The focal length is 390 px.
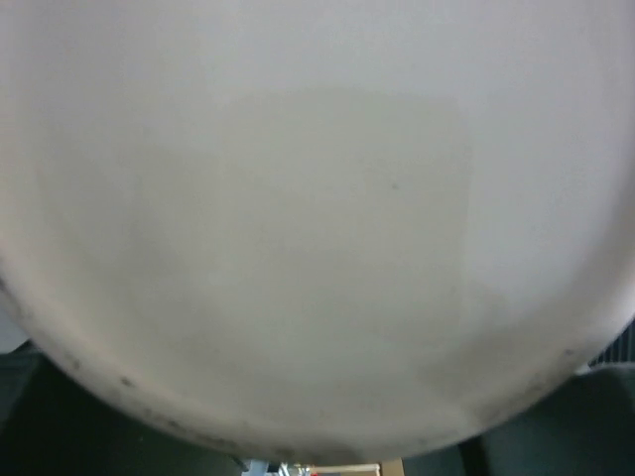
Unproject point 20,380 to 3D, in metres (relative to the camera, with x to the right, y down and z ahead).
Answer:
(-0.027, 0.013, 0.035)

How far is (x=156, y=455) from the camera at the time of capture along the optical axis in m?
0.060

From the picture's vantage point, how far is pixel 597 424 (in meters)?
0.034

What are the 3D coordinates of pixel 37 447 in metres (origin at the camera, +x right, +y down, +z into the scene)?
(-0.028, 0.020, 0.037)

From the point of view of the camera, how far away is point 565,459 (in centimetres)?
3.9

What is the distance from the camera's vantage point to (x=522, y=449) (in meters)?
0.048

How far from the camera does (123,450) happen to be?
0.052 m

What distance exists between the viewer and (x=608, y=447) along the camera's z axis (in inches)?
1.30

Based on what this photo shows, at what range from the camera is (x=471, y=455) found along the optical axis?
6.2 centimetres

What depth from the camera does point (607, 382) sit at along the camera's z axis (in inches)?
1.28

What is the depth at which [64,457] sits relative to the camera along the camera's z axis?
1.61 inches

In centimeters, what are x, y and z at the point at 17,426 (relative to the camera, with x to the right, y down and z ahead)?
(-2.8, 1.7, 3.5)
